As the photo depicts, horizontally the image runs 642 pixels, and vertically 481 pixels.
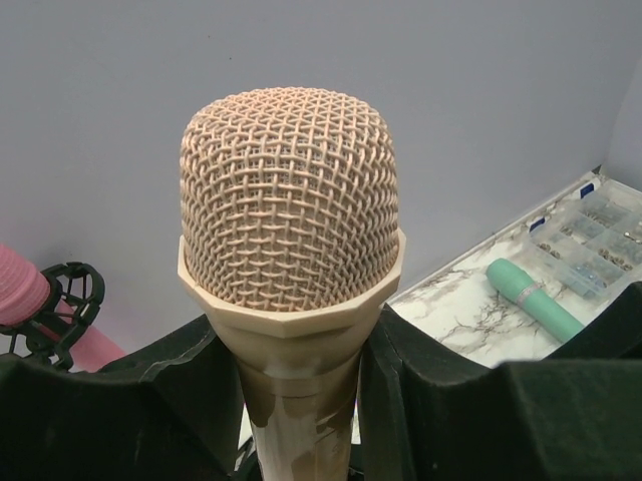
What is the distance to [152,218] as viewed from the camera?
36.1cm

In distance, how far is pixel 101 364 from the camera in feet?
1.132

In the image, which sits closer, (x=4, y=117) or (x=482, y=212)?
(x=4, y=117)

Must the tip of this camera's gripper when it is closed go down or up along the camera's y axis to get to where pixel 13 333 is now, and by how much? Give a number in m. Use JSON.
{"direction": "down", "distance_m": 0.045}

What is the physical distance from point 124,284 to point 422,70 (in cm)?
37.6

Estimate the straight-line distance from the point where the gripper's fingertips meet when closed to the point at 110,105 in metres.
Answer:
0.244

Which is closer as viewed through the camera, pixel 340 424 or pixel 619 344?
pixel 340 424

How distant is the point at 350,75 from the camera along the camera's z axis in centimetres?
37.8

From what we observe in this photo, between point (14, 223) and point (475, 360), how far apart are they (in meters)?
0.519

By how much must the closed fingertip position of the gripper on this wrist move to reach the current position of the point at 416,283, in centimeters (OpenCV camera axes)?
(15.5, 4.2, 47.8)

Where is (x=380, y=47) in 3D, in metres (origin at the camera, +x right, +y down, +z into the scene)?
(0.055, -0.191, 0.376)

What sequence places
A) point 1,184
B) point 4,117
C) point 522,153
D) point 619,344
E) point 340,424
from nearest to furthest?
point 340,424 < point 619,344 < point 4,117 < point 1,184 < point 522,153

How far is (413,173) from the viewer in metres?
0.496

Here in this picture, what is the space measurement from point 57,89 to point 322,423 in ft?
0.967

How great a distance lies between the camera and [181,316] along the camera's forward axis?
1.448 ft

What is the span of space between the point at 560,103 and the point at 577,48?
0.074 m

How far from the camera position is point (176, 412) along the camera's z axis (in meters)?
0.065

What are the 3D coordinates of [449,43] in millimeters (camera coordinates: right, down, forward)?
(134, -214, 412)

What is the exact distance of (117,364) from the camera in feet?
0.253

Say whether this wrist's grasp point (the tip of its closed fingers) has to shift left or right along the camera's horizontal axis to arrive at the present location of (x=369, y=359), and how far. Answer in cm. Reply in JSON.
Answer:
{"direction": "right", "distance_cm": 1.7}

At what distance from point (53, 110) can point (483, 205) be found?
551 millimetres

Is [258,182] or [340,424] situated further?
[340,424]

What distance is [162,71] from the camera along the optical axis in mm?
297

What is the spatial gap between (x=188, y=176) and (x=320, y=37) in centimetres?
32.2

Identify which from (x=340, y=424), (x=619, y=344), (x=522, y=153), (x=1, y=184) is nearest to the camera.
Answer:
(x=340, y=424)

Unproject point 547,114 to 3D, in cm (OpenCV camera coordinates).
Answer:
(32.2, -18.9, 56.1)

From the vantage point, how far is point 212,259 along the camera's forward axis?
0.071 metres
